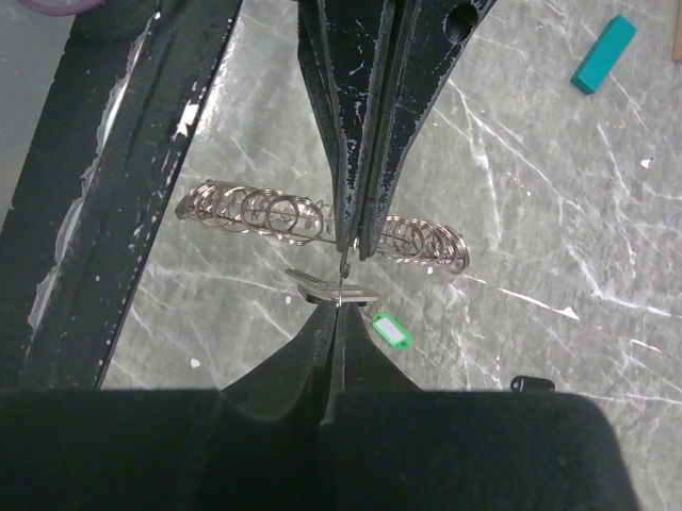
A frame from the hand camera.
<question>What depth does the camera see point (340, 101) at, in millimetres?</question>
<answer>125 millimetres</answer>
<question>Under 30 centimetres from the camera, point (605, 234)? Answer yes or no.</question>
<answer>No</answer>
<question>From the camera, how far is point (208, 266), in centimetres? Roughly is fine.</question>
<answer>44 centimetres</answer>
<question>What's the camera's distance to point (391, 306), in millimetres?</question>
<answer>462 millimetres</answer>
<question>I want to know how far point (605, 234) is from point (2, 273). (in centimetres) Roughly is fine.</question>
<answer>58 centimetres</answer>
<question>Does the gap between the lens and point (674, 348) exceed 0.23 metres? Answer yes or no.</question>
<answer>Yes</answer>
